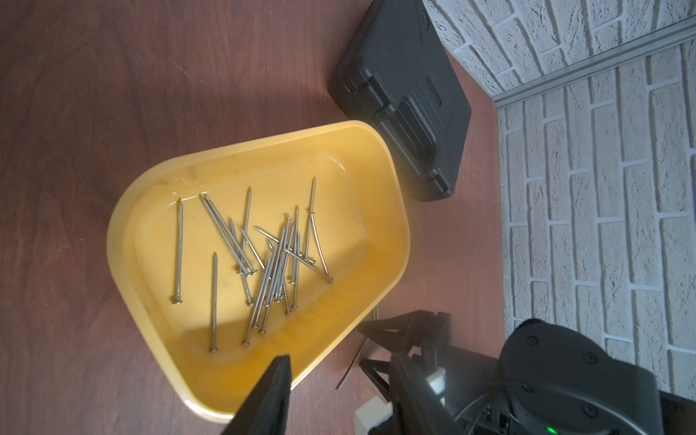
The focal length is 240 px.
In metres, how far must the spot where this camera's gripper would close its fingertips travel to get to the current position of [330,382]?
0.225

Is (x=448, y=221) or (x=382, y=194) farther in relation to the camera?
(x=448, y=221)

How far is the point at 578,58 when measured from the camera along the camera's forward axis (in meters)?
0.599

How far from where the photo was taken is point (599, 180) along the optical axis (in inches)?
23.31

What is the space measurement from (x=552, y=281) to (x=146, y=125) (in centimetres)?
87.9

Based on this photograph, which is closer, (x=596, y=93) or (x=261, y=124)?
(x=261, y=124)

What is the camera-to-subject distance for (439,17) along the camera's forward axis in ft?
1.629

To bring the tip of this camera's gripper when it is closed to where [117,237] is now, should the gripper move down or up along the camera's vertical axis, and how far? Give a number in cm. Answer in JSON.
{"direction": "up", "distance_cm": 4.5}

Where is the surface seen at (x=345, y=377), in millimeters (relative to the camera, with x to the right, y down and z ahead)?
(5, 175, 298)

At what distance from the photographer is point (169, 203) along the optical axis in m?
0.187

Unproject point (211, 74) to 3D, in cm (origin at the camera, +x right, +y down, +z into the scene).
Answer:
(-11.5, -12.4, 21.5)

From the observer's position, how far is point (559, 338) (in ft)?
0.530

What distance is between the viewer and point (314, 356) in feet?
0.628

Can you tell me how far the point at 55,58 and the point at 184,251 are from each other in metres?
0.139

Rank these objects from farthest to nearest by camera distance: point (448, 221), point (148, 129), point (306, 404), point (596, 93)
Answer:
point (596, 93) > point (448, 221) > point (306, 404) > point (148, 129)

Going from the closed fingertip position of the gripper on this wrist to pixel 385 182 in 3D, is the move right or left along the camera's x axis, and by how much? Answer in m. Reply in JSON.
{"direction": "right", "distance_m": 0.050}

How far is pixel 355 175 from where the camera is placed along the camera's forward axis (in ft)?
0.997

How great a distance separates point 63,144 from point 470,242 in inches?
24.89

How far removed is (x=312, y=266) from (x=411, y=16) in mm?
320

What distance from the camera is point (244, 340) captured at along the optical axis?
217 mm

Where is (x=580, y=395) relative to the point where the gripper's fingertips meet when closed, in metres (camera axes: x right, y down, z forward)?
(0.137, 0.041, 0.044)

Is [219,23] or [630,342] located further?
[630,342]

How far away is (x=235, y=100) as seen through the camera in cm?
22.7

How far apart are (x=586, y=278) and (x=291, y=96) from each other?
2.575ft

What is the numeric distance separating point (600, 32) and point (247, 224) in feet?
2.681

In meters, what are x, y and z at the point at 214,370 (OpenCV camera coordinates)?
(-0.102, 0.110, 0.196)

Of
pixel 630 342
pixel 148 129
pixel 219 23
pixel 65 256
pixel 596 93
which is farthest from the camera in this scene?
pixel 596 93
